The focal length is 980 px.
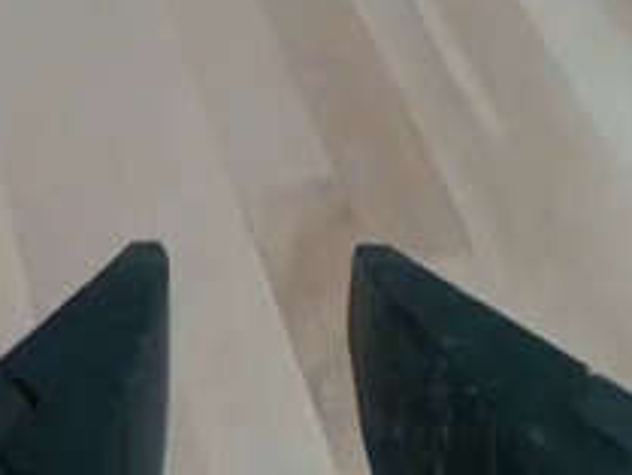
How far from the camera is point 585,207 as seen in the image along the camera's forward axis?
466 millimetres

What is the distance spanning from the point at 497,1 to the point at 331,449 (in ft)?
0.893

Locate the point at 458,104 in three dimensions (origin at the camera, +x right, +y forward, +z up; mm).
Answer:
(65, 479, 64)

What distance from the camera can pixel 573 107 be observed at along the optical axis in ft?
1.643

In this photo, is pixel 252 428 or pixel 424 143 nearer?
pixel 252 428

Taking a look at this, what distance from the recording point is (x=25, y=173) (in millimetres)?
385

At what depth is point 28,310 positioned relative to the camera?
0.355m

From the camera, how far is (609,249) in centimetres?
45.7

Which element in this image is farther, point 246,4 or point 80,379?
point 246,4

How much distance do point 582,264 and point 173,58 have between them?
199 millimetres

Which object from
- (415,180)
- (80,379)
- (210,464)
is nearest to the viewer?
(80,379)

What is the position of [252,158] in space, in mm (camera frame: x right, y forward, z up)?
(-28, 424, 34)

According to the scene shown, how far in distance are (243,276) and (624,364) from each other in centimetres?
15.9

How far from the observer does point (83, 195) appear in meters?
0.388

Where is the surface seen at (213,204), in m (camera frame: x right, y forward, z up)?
(-0.043, 0.405, 0.014)

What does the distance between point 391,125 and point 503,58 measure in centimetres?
8.4

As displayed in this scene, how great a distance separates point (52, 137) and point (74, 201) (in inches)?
1.28

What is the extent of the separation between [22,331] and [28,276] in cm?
2.2

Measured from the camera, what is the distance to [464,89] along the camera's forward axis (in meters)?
0.485

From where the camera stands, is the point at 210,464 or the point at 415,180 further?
the point at 415,180

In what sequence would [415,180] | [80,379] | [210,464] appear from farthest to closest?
[415,180], [210,464], [80,379]

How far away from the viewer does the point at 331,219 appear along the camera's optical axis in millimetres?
420

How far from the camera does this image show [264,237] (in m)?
0.405
